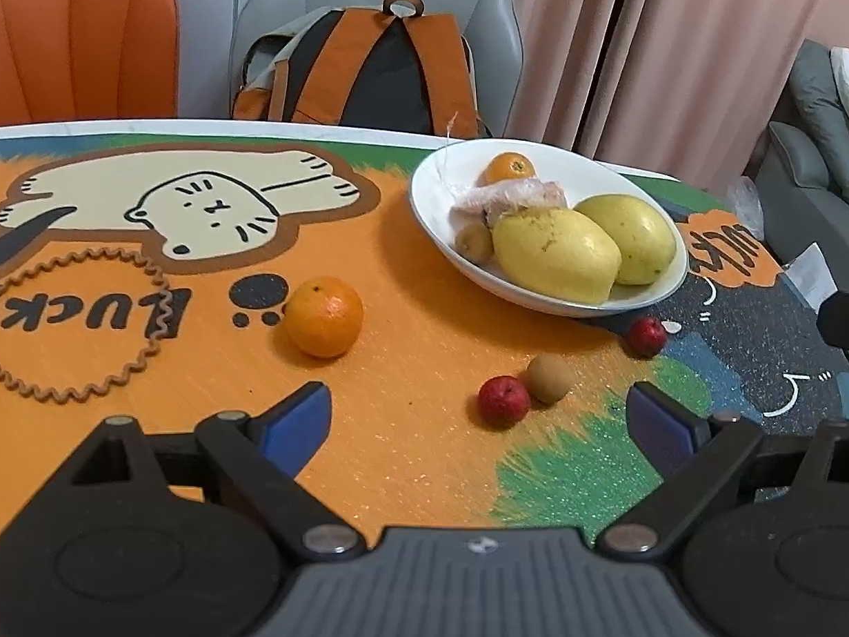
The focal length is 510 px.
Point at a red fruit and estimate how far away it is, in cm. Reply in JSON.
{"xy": [503, 399], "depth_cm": 24.6}
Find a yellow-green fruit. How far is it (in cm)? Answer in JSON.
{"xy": [553, 252], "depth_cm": 28.8}
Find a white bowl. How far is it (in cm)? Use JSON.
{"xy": [450, 172], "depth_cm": 38.9}
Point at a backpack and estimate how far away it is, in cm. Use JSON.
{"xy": [381, 69], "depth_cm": 67.7}
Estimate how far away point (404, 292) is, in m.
0.318
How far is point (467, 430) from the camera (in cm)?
25.0
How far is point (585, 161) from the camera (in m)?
0.433
